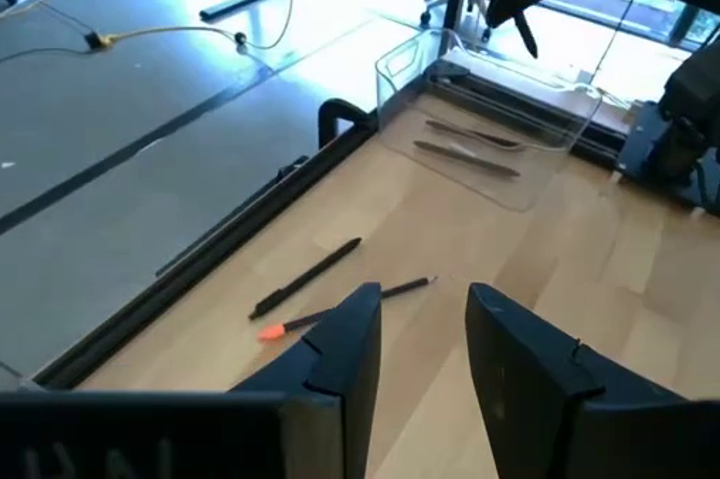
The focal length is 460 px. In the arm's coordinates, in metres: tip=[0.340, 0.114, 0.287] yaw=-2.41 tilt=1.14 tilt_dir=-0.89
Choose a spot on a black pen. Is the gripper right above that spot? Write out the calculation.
Black pen: at (277, 296)
Going straight down, the gripper lands: below the picture
Offset right in the picture: about -0.086 m
Offset up in the picture: about 0.207 m
Picture right, in the arm's axes = (cos(yaw), sin(yaw)) = (cos(-2.41), sin(-2.41)) = (-0.744, -0.668)
Picture up, in the arm's axes = (-sin(yaw), cos(yaw)) = (0.668, -0.744)
Move = offset right * picture right + offset up * picture up = -0.086 * (-0.744, -0.668) + 0.207 * (0.668, -0.744) = (0.202, -0.097) m
Target = tip + move = (0.340, 0.114) + (0.202, -0.097) = (0.542, 0.017) m
Distance to move = sqrt(0.202^2 + (-0.097)^2) = 0.224 m
Lined up (within 0.02 m)? 0.224 >= 0.02, so no
